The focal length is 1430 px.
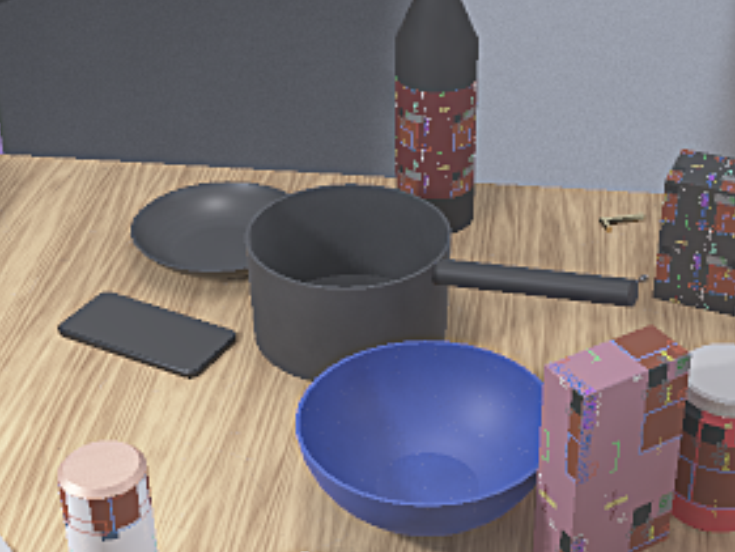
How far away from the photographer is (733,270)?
1.215 m

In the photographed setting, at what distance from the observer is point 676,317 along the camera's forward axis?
1.239 meters

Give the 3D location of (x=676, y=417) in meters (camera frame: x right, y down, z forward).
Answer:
(0.206, 0.094, 0.940)

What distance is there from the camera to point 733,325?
48.30 inches

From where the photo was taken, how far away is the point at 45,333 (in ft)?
4.054

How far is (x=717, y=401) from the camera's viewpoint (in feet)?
3.102

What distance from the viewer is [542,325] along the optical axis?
1232 millimetres

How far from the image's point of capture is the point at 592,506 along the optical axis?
93.7 cm

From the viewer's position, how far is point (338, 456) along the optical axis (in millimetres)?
1060

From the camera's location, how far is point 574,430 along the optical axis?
899 millimetres

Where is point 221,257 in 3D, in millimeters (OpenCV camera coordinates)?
(-133, -17, 1327)
